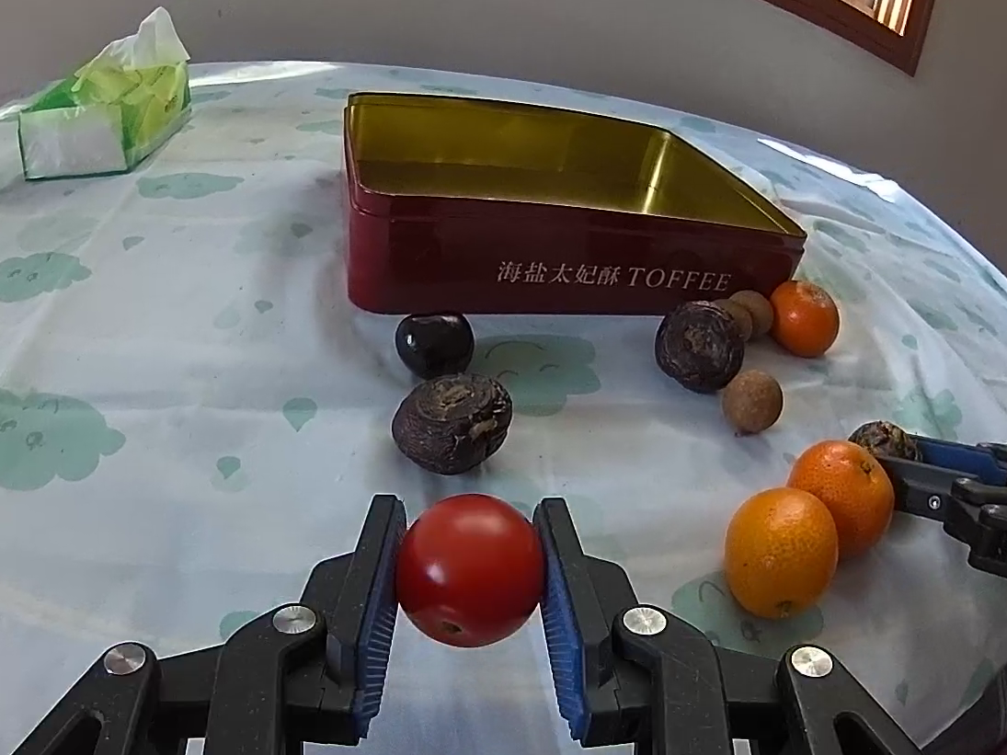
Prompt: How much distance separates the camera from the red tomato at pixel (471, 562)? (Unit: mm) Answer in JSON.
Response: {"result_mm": 97}

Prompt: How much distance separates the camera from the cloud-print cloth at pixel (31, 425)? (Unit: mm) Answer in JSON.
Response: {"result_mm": 153}

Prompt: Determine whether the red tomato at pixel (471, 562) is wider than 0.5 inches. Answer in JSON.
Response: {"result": true}

